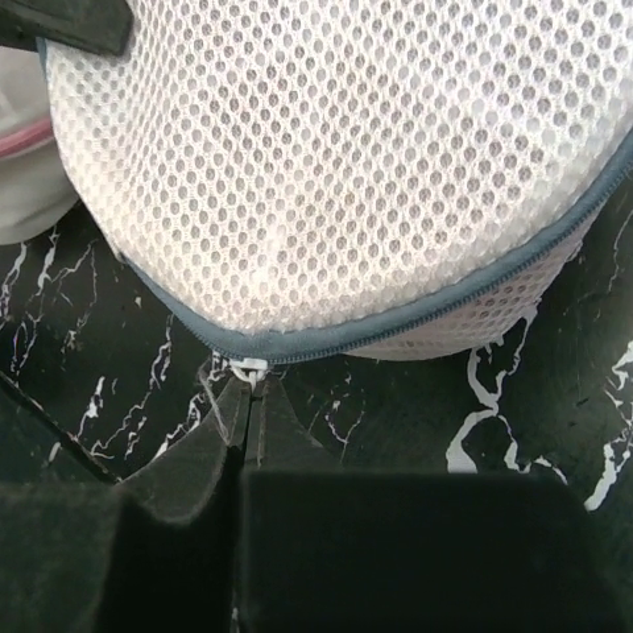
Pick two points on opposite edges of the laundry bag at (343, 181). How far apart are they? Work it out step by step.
Real size ≈ 13.0 cm
Opposite edges: (74, 181), (619, 181)
Size in the image = 619 - 74 = 545 px
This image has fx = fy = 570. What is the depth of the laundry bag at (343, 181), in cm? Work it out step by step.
Depth = focal length · real size / size in the image = 570 · 13.0 / 545 = 13.6 cm
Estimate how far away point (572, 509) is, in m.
0.03
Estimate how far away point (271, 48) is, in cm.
13.8
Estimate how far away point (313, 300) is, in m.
0.13
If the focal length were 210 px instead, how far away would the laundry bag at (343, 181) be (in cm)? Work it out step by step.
Depth = focal length · real size / size in the image = 210 · 13.0 / 545 = 5.0 cm
